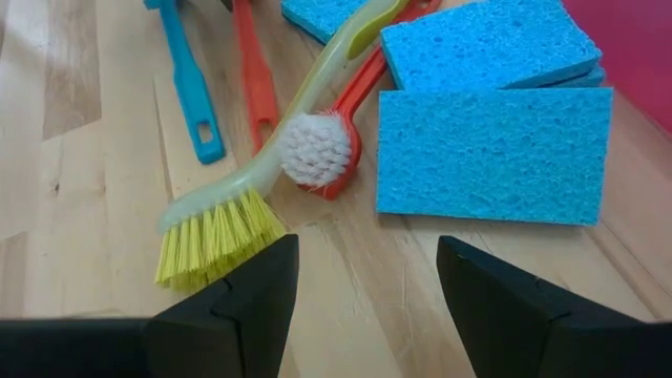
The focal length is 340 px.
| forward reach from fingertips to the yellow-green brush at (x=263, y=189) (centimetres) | 7.5 |
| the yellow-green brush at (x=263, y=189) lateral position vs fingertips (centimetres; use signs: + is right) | -5.0 |
